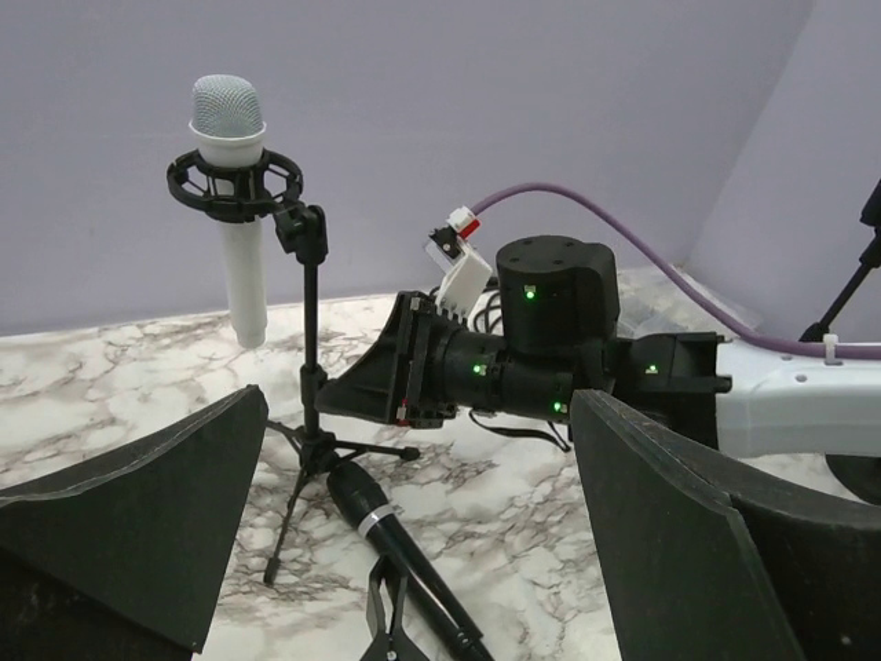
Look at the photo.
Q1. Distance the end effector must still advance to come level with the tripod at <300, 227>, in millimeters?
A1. 206mm

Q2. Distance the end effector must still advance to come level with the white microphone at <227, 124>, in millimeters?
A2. 252mm

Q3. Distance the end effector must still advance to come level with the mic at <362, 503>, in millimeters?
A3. 120mm

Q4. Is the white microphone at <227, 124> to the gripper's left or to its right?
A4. left

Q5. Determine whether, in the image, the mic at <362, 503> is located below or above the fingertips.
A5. below

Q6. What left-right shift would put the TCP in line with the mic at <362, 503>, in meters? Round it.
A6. left: 0.07m

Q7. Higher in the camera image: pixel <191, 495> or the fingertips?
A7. the fingertips

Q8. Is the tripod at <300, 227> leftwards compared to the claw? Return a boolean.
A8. true

